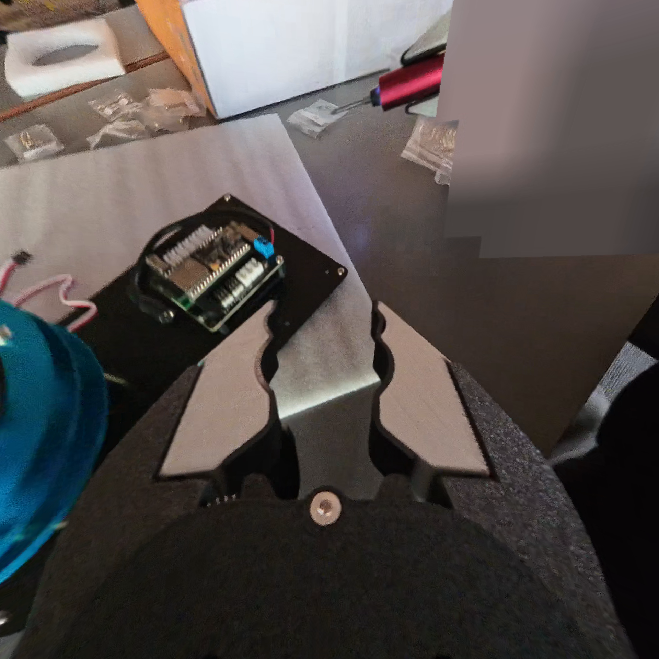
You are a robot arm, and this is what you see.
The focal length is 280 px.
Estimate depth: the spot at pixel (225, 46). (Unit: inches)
10.1 inches
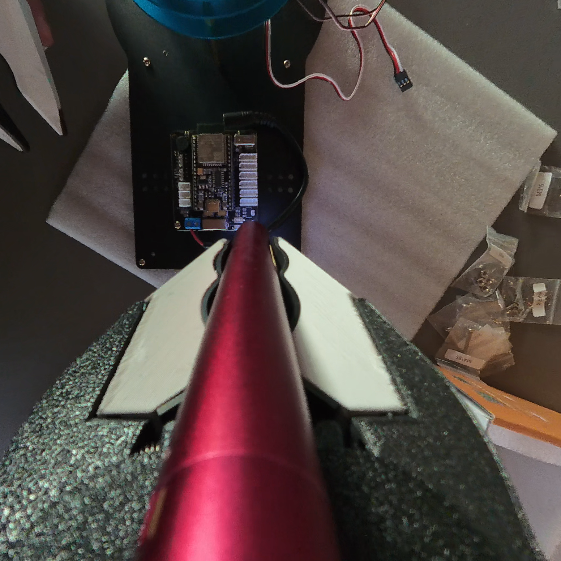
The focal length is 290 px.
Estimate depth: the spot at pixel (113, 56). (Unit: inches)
8.1 inches
